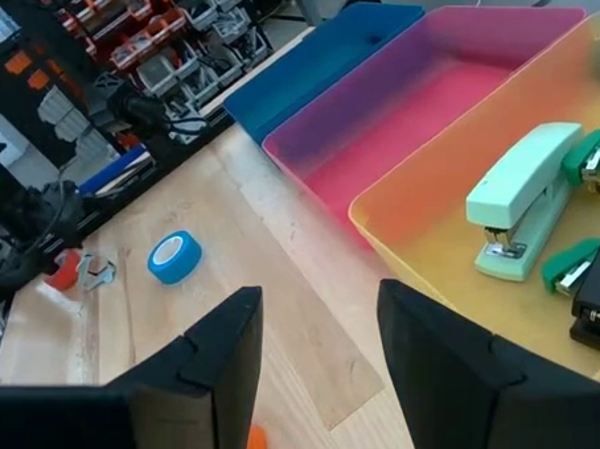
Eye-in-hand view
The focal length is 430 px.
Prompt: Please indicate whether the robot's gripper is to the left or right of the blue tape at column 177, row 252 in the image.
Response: right

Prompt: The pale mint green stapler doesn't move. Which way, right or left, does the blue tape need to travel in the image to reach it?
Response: right

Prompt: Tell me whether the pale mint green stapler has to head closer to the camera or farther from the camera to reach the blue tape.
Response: farther

